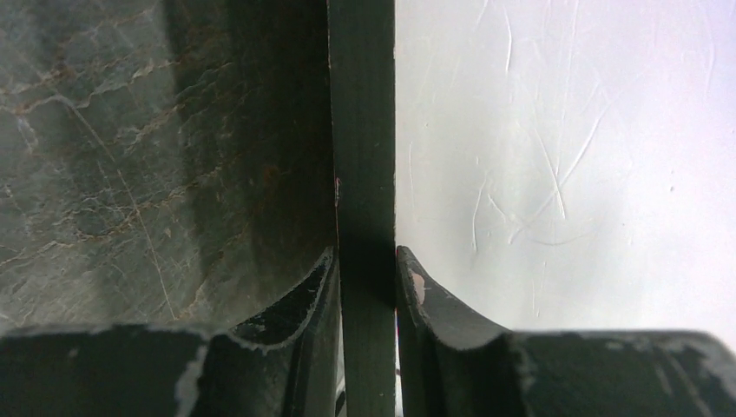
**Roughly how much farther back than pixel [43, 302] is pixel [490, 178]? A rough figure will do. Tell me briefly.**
Along the optical axis, pixel [490, 178] is offset behind pixel [43, 302] by 38 cm.

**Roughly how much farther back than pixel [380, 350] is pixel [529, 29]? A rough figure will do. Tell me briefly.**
Along the optical axis, pixel [529, 29] is offset behind pixel [380, 350] by 31 cm.

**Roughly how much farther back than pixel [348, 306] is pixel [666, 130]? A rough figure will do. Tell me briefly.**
Along the optical axis, pixel [666, 130] is offset behind pixel [348, 306] by 31 cm.

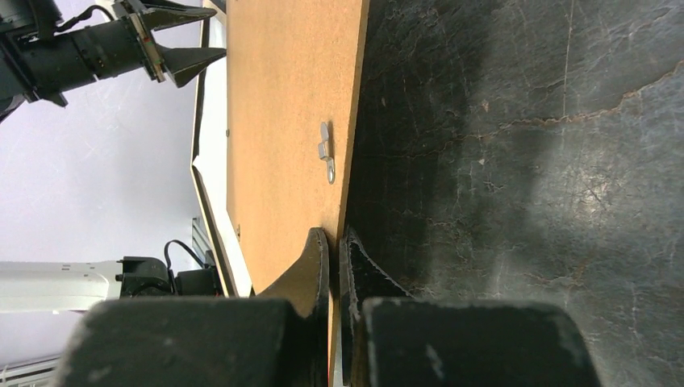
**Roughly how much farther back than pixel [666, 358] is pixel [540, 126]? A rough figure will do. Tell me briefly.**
Along the optical axis, pixel [540, 126] is offset behind pixel [666, 358] by 3 cm.

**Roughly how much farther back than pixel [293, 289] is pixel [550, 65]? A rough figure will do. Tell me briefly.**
Along the optical axis, pixel [550, 65] is offset behind pixel [293, 289] by 5 cm.

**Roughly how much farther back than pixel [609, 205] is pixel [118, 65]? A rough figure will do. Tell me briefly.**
Along the optical axis, pixel [118, 65] is offset behind pixel [609, 205] by 29 cm.

